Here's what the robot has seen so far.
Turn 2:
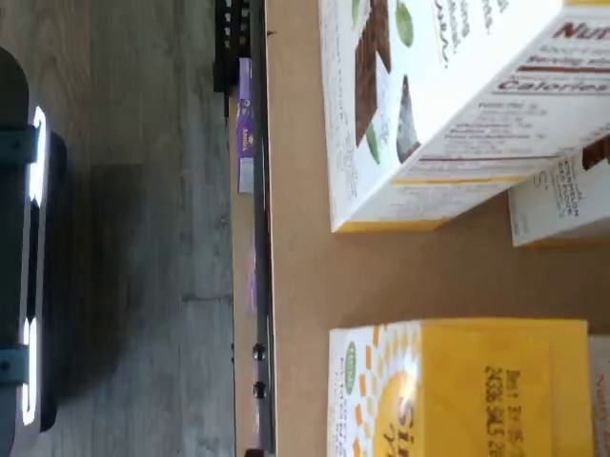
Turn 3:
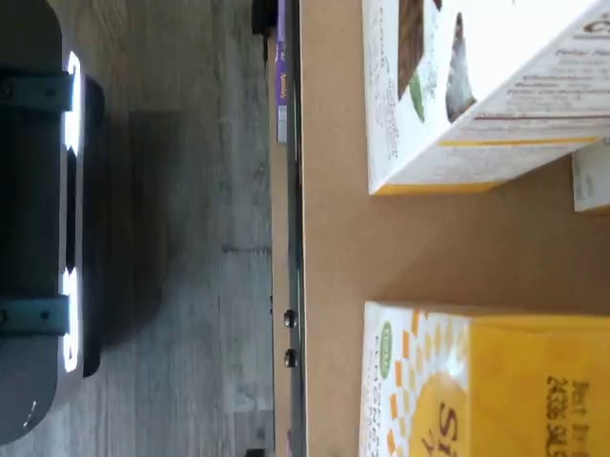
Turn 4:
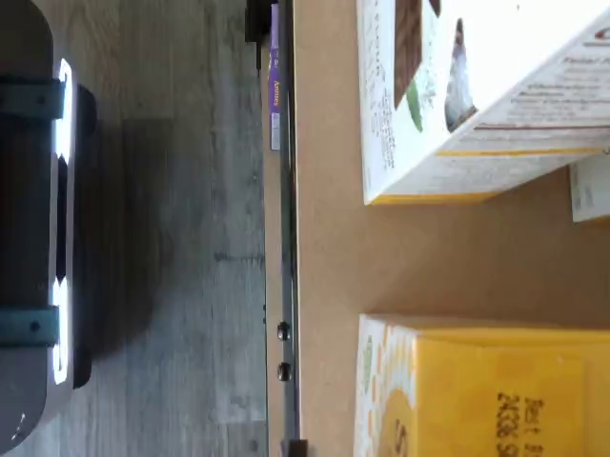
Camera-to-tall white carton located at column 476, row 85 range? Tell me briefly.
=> I'd say 12.0 cm.
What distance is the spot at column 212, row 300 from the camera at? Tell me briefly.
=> The spot at column 212, row 300 sits about 95.6 cm away.
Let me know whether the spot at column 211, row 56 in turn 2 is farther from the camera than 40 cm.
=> yes
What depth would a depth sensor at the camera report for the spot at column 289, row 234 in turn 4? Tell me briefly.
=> About 27.4 cm from the camera.
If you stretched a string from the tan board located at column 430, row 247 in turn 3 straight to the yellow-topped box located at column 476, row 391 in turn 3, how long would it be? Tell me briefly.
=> Estimated: 14.1 cm.
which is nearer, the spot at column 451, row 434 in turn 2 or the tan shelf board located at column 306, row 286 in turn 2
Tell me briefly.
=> The spot at column 451, row 434 in turn 2 sits closer.
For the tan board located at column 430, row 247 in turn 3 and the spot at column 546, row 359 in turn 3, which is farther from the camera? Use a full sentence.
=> The tan board located at column 430, row 247 in turn 3 is further.
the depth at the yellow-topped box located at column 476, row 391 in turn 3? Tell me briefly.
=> About 11.9 cm from the camera.
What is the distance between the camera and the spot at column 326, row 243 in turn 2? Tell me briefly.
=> The depth is 28.1 cm.
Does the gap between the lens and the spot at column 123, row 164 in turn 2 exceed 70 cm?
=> yes
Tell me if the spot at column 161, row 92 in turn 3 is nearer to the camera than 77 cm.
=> no
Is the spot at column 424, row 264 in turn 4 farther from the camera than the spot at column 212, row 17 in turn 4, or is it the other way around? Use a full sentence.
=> The spot at column 212, row 17 in turn 4 is the more distant one.
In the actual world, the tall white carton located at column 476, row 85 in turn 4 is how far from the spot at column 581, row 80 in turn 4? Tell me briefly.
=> Around 2.1 cm.
